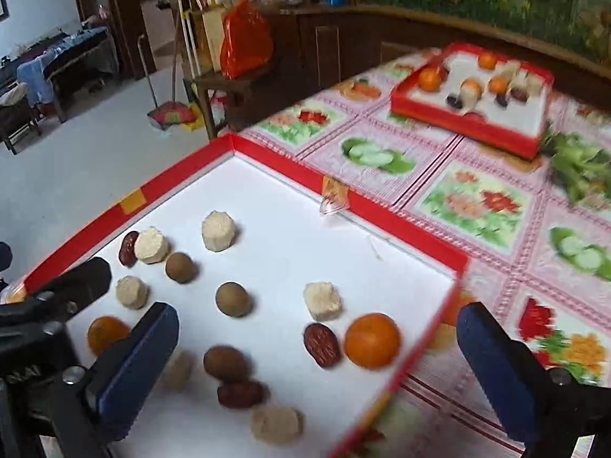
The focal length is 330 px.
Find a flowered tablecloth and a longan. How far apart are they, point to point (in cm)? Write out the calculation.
Flowered tablecloth: pixel (588, 261), depth ≈ 22.1 cm
Longan: pixel (232, 298), depth ≈ 20.4 cm
Difference across the image ≈ 30.0 cm
Depth difference = 22.1 - 20.4 = 1.7 cm
Total distance = √(difference across the image² + depth difference²) = √(30.0² + 1.7²) = 30.0 cm
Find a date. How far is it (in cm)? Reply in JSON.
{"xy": [321, 345], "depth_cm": 18.2}
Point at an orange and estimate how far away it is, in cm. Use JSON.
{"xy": [372, 339], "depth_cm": 16.9}
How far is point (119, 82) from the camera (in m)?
3.087
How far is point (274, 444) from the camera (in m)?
0.150
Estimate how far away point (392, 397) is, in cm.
17.2
